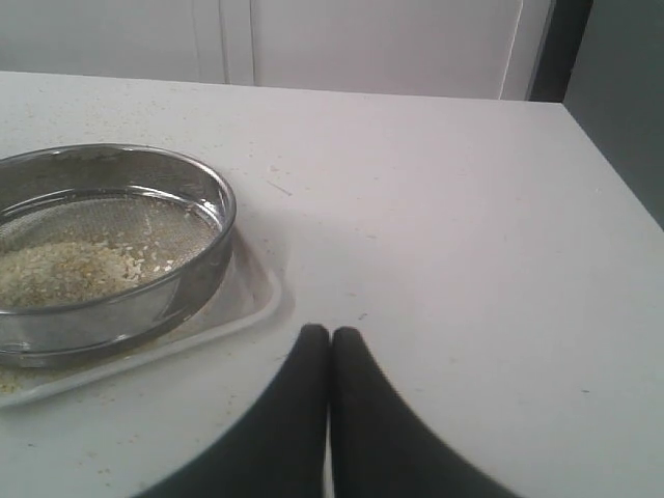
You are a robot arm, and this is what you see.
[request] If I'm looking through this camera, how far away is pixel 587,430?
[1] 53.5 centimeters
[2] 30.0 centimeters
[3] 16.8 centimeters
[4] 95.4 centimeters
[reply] [2]
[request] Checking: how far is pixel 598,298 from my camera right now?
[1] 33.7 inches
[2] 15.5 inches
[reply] [2]
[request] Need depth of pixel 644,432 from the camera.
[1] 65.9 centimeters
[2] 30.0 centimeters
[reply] [2]
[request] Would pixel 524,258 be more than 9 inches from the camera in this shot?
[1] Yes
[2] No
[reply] [1]
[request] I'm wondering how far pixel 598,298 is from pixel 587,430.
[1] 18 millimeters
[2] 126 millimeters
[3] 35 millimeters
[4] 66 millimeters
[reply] [2]
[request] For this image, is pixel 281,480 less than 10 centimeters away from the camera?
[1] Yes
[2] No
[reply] [1]
